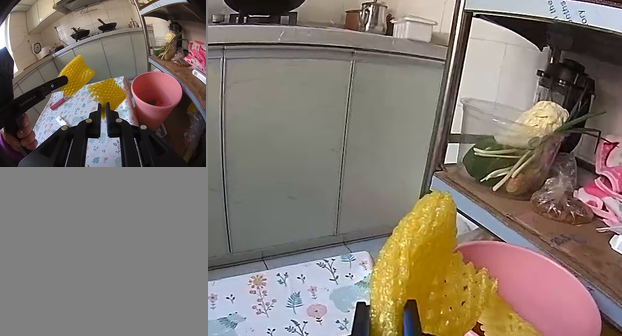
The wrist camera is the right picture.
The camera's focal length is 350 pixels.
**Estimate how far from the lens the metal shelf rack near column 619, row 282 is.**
436mm

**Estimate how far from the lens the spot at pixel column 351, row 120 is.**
1119mm

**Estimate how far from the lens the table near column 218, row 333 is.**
282mm

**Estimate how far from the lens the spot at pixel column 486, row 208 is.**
626mm

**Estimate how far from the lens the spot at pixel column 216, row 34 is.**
766mm

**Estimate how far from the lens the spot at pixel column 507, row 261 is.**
488mm

